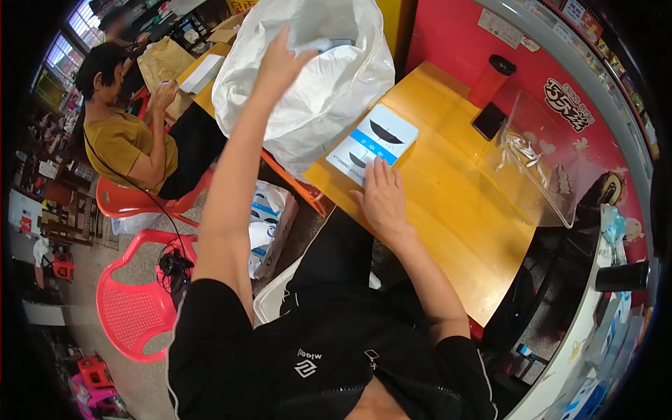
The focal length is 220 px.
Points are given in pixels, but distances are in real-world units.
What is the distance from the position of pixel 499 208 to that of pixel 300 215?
2.795ft

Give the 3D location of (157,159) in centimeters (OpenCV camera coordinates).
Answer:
(-60.4, -16.3, 51.2)

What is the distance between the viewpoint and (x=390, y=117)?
47.4 centimetres

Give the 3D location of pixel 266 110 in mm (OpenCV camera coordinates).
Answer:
(-97, -131, 255)

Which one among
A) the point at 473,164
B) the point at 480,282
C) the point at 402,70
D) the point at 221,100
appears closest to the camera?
the point at 221,100

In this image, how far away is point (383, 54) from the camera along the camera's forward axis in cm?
47.9

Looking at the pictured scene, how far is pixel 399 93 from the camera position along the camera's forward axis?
1.770 ft

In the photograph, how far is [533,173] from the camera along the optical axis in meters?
0.46

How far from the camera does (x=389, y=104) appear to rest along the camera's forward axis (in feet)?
1.75

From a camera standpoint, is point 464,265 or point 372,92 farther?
point 372,92

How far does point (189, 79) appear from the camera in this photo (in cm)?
61.2

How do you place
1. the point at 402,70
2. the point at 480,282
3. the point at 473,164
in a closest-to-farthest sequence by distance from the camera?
the point at 480,282, the point at 473,164, the point at 402,70

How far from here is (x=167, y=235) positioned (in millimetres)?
645

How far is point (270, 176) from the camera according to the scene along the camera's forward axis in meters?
1.10

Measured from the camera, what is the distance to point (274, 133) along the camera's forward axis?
40.0 centimetres

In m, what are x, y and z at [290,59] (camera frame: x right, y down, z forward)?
(-0.072, -0.215, 0.251)

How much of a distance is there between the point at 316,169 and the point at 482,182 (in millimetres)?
427

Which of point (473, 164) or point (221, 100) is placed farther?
point (473, 164)

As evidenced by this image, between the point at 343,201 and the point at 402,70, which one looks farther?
the point at 402,70

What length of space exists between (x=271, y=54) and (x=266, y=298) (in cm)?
65.0

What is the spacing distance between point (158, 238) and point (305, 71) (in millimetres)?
794

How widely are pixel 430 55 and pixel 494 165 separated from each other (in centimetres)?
41.8

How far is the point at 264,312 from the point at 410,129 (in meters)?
0.68
